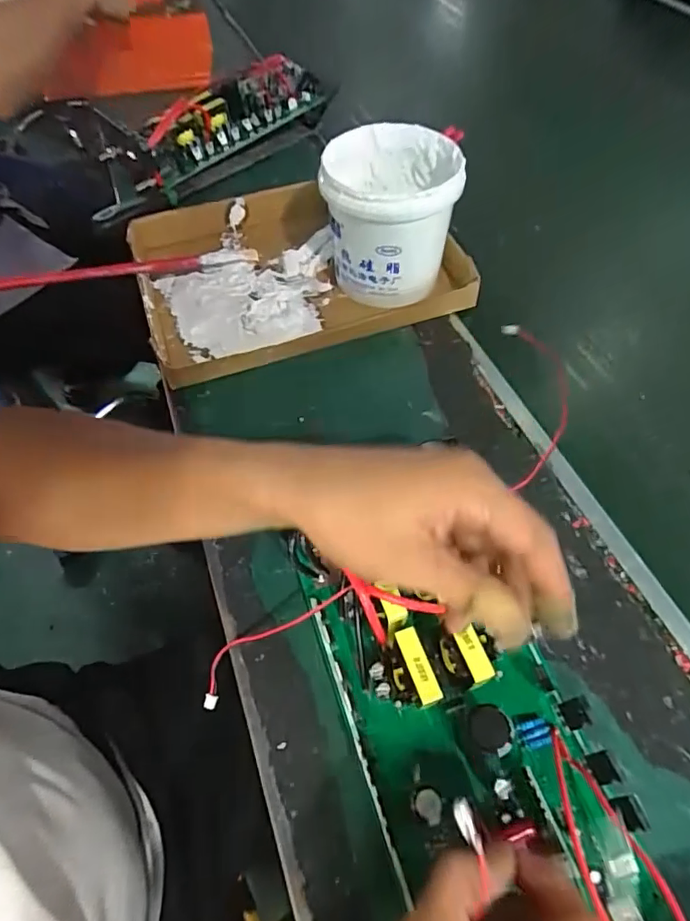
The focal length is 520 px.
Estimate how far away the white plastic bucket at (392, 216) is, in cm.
49.7
